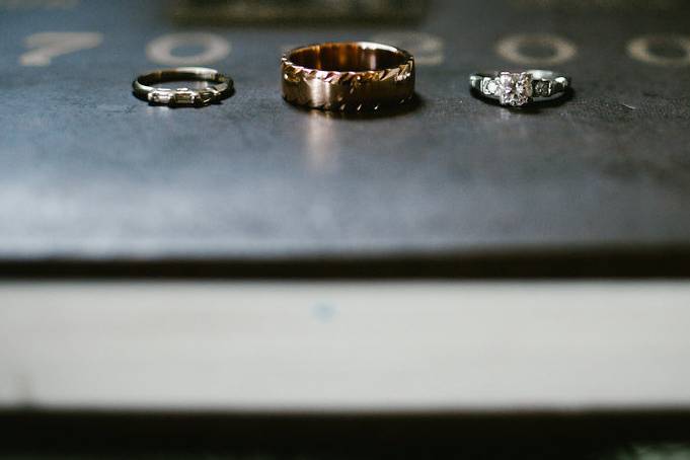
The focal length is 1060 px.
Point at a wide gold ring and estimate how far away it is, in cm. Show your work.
Position in the image: (348, 76)
Endpoints: (283, 76), (413, 76)
Apparent size = 413 − 283 = 130 px
True size ≈ 2.3 cm
Distance from the camera = focal length × true size / apparent size = 1060 × 2.3 / 130 = 18.8 cm
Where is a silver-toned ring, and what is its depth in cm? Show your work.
Position in the image: (520, 86)
Endpoints: (470, 86), (569, 86)
Apparent size = 569 − 470 = 99 px
True size ≈ 1.8 cm
Distance from the camera = focal length × true size / apparent size = 1060 × 1.8 / 99 = 19.3 cm
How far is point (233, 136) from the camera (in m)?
0.179
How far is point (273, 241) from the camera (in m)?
0.150
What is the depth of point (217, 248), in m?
0.149
